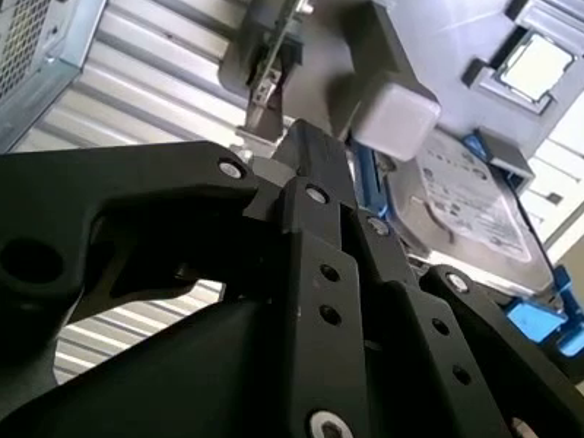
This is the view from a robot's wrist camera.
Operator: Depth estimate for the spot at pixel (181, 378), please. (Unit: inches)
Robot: ~2.8in
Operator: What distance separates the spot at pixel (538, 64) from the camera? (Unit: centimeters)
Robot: ~34.4cm
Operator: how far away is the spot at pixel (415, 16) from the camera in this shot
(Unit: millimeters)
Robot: ~338mm
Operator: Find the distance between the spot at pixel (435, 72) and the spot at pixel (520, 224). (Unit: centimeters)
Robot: ~10.7cm
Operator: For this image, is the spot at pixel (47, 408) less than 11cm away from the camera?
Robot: yes
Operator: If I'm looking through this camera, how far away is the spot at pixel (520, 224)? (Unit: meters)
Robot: ~0.327m
